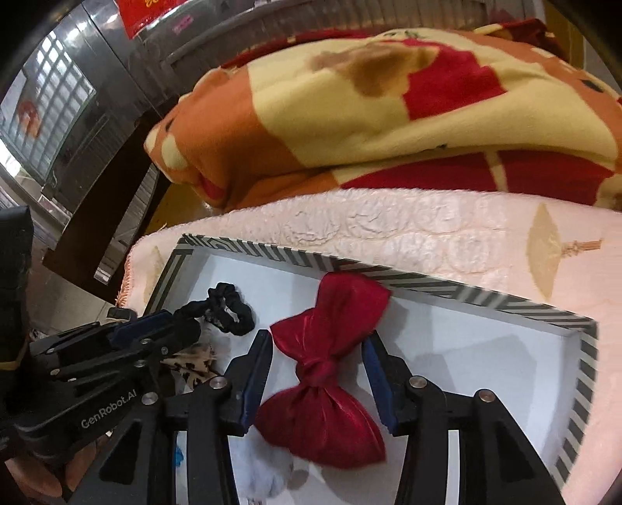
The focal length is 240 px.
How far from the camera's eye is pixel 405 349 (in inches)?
5.18

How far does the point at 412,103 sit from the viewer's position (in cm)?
12.0

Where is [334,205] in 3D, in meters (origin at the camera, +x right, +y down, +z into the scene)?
(0.015, -0.048, 0.161)

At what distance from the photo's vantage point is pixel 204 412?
61 mm

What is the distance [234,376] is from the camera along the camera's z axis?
0.271 feet

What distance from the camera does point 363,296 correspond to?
12.3 cm

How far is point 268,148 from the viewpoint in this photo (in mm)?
153

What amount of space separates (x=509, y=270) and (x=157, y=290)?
10.84 inches

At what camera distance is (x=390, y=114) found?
0.13m

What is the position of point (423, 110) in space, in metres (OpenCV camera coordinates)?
(0.074, -0.111, 0.121)

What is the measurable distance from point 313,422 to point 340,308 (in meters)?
0.06

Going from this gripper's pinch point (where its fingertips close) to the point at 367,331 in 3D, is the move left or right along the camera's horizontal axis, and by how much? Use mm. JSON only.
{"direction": "right", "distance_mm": 26}

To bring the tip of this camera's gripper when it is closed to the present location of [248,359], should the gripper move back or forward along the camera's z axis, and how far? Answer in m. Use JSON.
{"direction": "back", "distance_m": 0.036}

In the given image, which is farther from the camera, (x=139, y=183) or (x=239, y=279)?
(x=139, y=183)

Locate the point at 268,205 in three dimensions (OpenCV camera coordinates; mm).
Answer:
(-35, -55, 181)

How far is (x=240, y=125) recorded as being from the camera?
5.22 inches

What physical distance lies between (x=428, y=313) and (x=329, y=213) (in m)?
0.09

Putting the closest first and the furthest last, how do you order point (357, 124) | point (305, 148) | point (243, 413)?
point (243, 413), point (357, 124), point (305, 148)

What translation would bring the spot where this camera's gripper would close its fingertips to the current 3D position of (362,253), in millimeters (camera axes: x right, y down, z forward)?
(32, -51, 29)

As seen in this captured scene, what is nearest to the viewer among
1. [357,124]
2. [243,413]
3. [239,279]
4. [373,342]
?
[243,413]

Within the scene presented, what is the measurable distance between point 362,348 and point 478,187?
5.93 inches

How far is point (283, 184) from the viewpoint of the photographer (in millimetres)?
195

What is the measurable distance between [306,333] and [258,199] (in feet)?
0.47

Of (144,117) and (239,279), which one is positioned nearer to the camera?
(239,279)

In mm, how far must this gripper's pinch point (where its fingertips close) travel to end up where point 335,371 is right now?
21

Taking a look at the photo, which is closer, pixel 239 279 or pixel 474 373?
pixel 474 373

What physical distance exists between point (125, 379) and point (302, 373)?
9.1 cm
